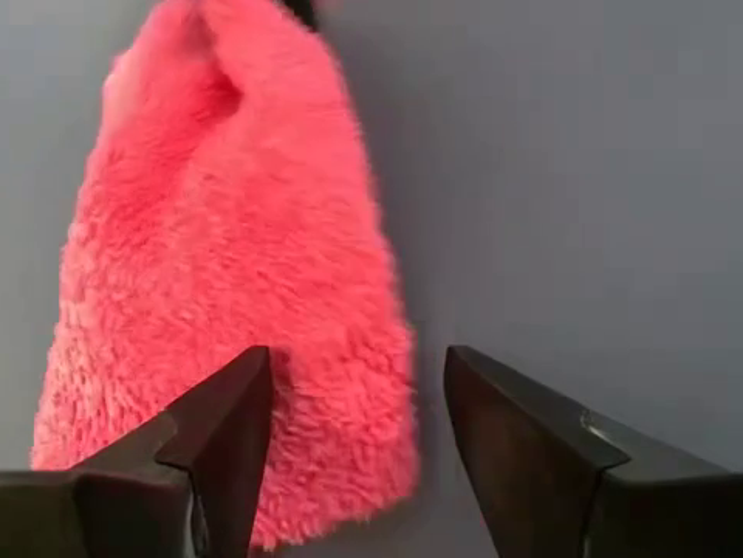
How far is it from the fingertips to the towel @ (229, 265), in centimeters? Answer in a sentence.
The fingertips are 3.8 cm from the towel @ (229, 265).
